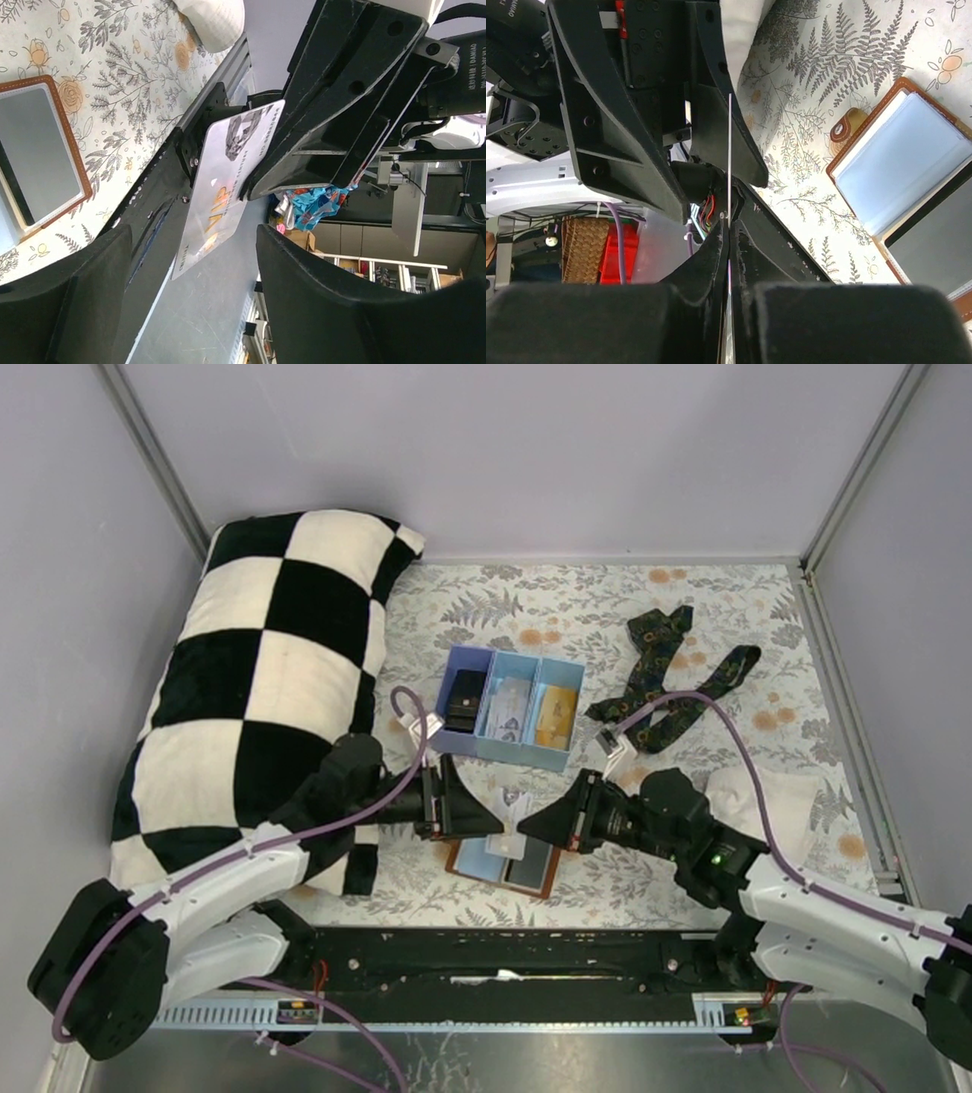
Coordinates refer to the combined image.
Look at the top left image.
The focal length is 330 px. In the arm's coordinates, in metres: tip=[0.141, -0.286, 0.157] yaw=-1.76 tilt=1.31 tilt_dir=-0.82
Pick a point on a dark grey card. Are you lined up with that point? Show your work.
Dark grey card: pixel (31, 162)
Going straight down, the gripper lands at: (195, 226)
Gap right in the image ≈ 0.021 m, after correcting for the viewing angle (in raw pixels, the point is left of the landing spot)
Gap up in the image ≈ 0.037 m
Image right, in the arm's axes = (cos(yaw), sin(yaw)) = (cos(-1.76), sin(-1.76)) = (-0.188, -0.982)
Image up, in the arm's axes = (-sin(yaw), cos(yaw)) = (0.982, -0.188)
Move = gap right · image right + gap up · image up = 0.021 · (-0.188, -0.982) + 0.037 · (0.982, -0.188) = (0.032, -0.028) m
Goal = tip + move = (0.141, -0.286) + (0.032, -0.028) = (0.173, -0.314) m
Length of the move = √(0.032² + (-0.028)²) = 0.043 m
Lined up (within 0.02 m)? 0.043 ≥ 0.02, so no
